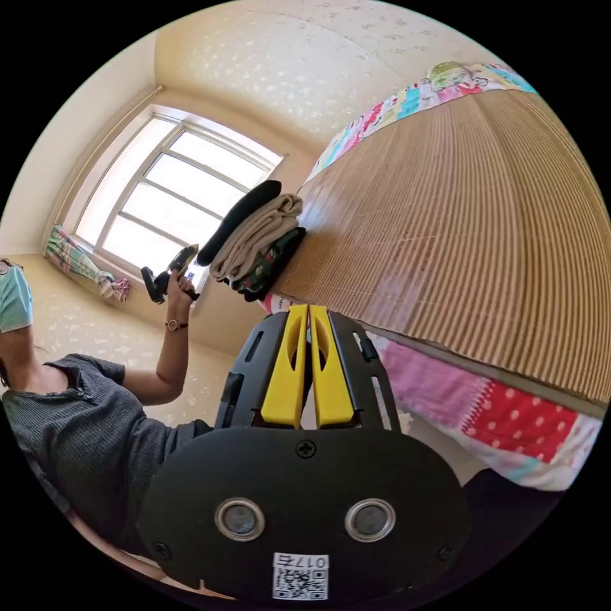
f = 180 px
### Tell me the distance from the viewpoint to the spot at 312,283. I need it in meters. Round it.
Approximately 0.52 meters.

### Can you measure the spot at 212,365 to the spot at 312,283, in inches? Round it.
About 66 inches apart.

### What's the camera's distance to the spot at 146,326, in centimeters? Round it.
The spot at 146,326 sits about 149 centimeters away.

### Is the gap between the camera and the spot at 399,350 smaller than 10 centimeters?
no

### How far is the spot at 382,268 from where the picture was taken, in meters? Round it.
The spot at 382,268 sits about 0.32 meters away.

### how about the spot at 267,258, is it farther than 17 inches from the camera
yes

